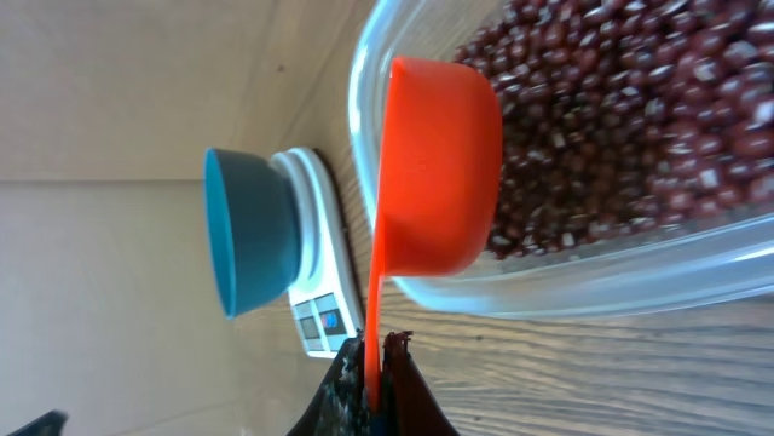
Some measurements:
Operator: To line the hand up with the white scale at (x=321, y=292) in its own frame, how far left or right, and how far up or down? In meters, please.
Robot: left: 0.062 m, down: 0.151 m
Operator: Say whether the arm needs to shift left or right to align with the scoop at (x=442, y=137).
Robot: right
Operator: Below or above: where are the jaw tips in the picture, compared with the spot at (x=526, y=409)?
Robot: above
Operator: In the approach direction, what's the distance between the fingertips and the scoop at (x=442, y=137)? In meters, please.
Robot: 0.020 m
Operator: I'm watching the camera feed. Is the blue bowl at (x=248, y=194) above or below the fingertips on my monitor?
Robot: above
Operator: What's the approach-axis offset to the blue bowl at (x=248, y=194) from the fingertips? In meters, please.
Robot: 0.232 m
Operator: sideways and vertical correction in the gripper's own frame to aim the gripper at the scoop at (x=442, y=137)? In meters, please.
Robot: right: 0.014 m, up: 0.050 m
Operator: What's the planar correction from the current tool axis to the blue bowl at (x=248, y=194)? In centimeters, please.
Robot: left: 11.4 cm, down: 4.8 cm
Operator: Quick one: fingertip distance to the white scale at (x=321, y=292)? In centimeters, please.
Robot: 29.0 cm
